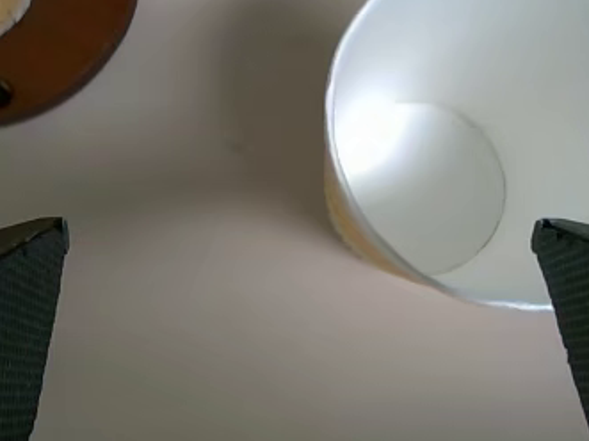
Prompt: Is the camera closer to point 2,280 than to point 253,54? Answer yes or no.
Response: Yes.

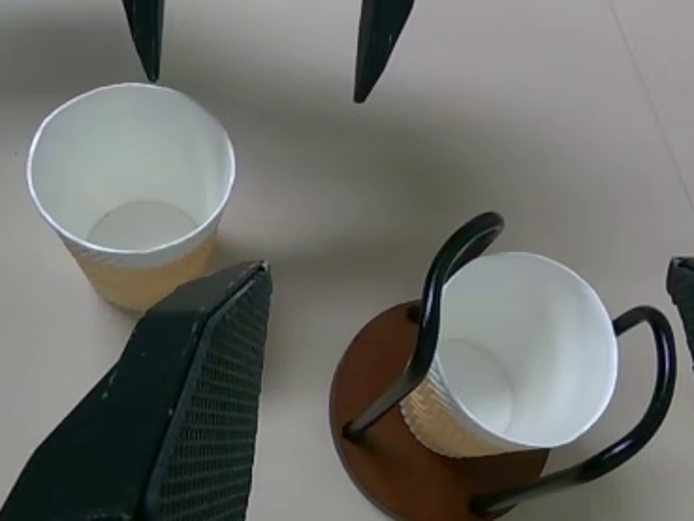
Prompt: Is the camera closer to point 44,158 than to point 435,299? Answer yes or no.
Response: No.

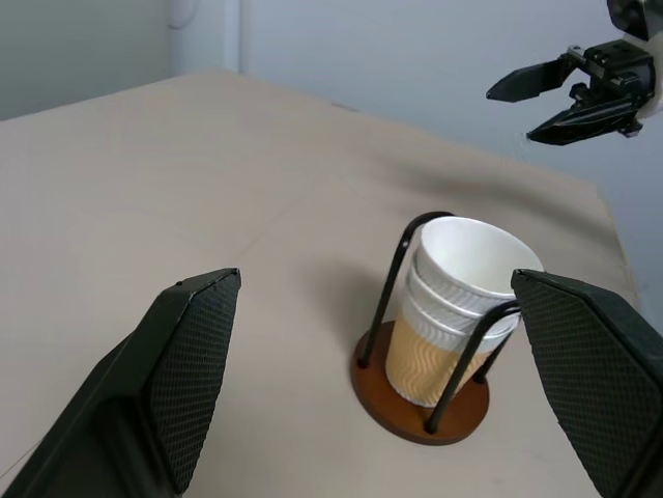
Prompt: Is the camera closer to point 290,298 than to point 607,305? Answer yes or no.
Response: No.

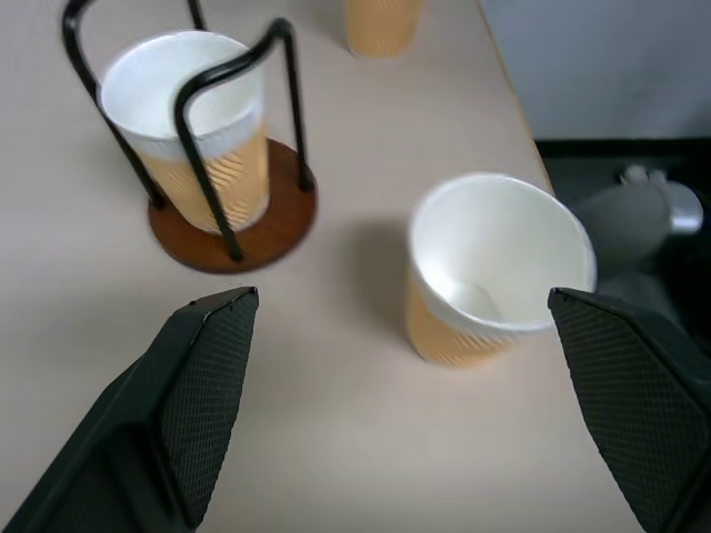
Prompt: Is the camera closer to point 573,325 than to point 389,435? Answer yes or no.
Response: Yes.

